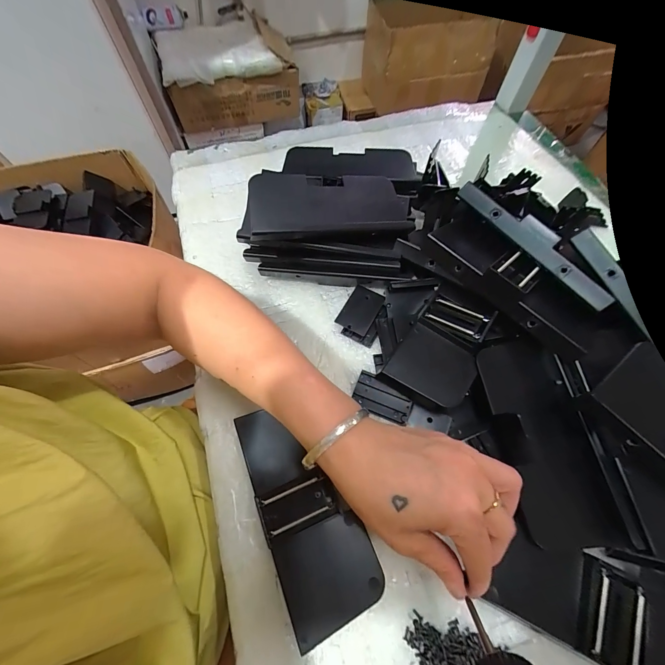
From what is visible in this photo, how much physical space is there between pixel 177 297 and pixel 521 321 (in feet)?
0.943

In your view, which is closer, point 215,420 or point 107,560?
point 107,560

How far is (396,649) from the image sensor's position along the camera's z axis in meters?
0.222

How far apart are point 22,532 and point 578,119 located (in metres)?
2.234

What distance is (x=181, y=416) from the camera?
38.6 cm

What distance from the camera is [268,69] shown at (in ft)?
3.870

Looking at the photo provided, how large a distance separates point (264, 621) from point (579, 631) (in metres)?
0.219

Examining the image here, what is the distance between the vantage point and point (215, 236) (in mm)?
385

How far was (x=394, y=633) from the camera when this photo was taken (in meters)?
0.225

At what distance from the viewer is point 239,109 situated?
53.96 inches

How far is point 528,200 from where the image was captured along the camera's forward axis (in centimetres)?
34.7

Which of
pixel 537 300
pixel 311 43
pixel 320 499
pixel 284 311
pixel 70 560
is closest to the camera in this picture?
pixel 70 560

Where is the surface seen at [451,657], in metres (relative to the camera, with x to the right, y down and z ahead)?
(0.083, 0.228, 0.215)

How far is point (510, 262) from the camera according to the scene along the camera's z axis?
284mm

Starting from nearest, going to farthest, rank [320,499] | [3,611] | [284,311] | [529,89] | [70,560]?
[3,611], [70,560], [320,499], [284,311], [529,89]

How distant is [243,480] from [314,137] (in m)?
0.483

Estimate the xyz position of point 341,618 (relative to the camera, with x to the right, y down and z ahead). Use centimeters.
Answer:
(0.6, 20.0, 21.5)

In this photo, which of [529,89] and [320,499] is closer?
[320,499]

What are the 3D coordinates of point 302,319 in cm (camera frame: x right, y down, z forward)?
(-3.3, -1.5, 34.0)

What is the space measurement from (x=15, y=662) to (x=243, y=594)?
0.488 ft

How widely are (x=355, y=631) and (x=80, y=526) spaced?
0.203 m

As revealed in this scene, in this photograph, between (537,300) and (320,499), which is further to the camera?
(537,300)

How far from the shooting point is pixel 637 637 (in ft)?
0.668
